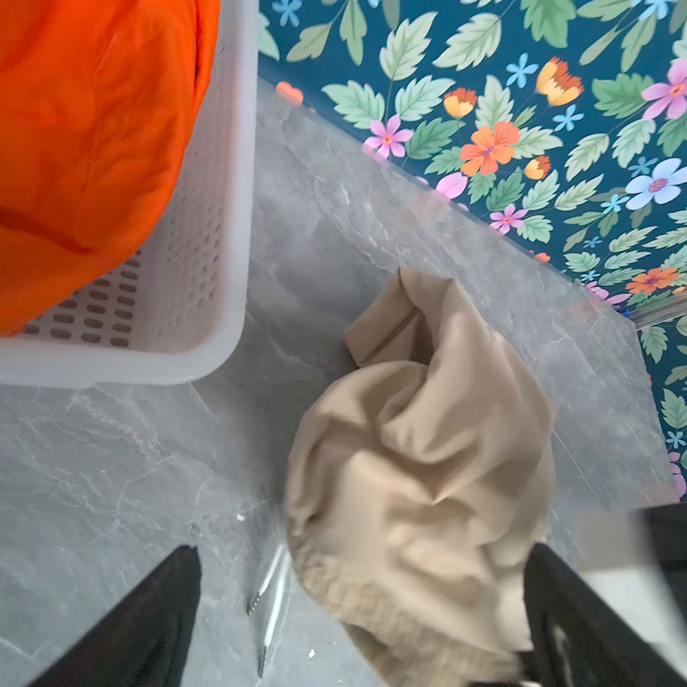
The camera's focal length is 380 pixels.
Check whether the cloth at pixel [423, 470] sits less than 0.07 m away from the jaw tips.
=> nope
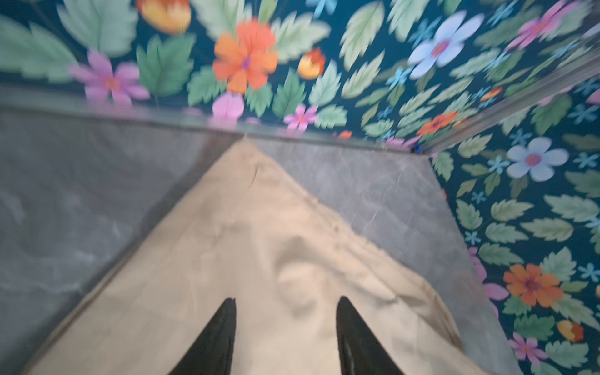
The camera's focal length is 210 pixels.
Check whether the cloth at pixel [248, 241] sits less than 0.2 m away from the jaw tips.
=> yep
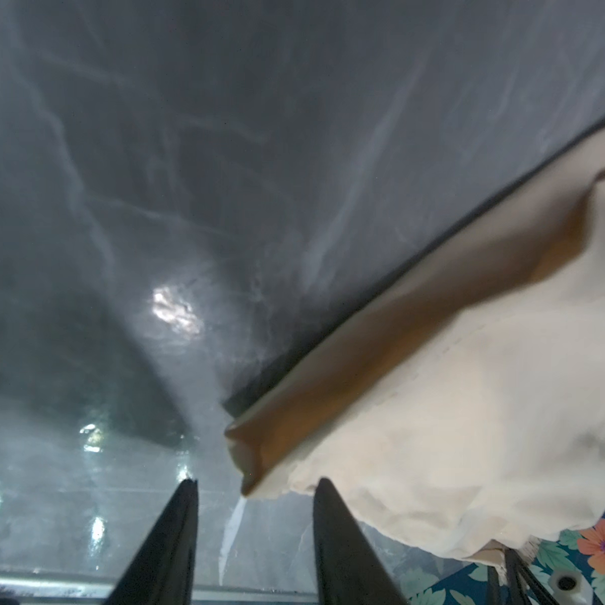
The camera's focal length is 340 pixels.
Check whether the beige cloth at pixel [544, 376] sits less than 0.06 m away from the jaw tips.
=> nope
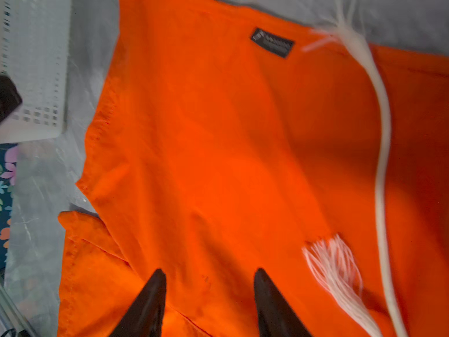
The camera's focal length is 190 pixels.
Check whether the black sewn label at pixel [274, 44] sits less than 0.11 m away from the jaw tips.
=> nope
